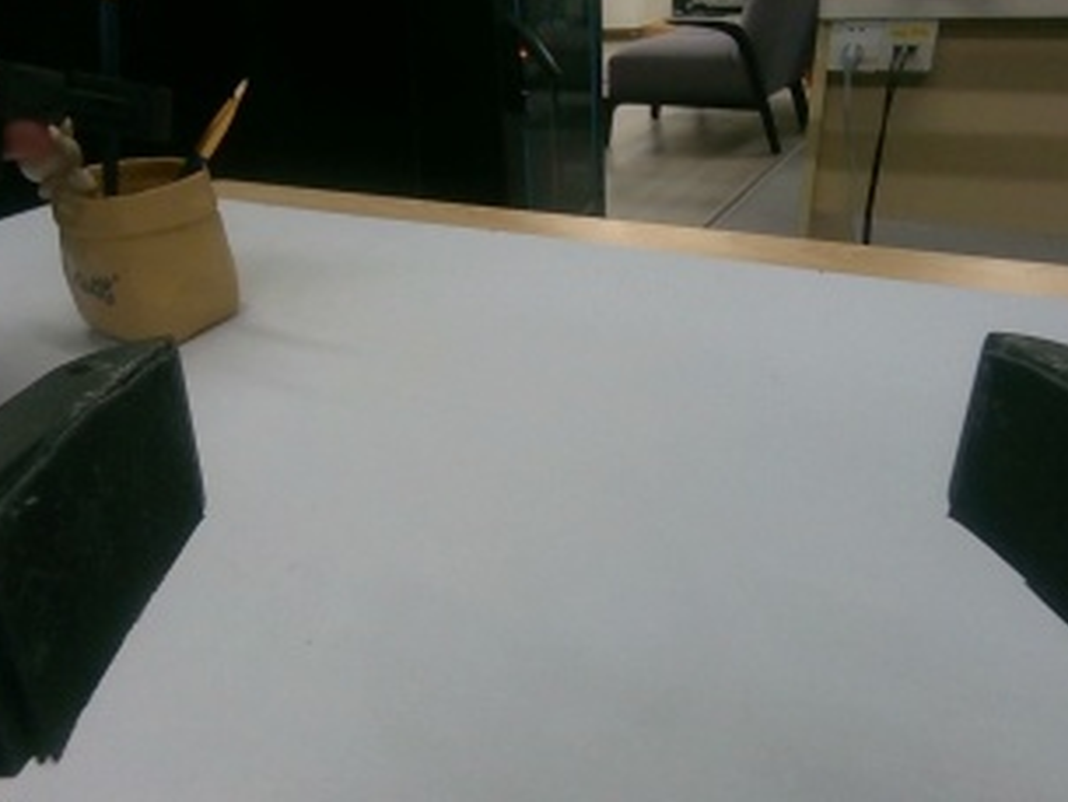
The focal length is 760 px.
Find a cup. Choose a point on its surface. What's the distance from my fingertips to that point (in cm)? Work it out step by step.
Where the fingertips would meet: pixel (581, 426), depth ≈ 11.2 cm
Cup: pixel (148, 250), depth ≈ 35.3 cm
Forward = object depth - fingertip depth = 35.3 - 11.2 = 24.1 cm
Right of the fingertips ≈ -18.2 cm
Down from the fingertips ≈ -6.8 cm
Straight-line distance = √(forward² + right² + down²) = √(24.1² + (-18.2)² + (-6.8)²) = 31.0 cm
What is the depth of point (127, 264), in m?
0.353
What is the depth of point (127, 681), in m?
0.203
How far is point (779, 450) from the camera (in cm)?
26.9
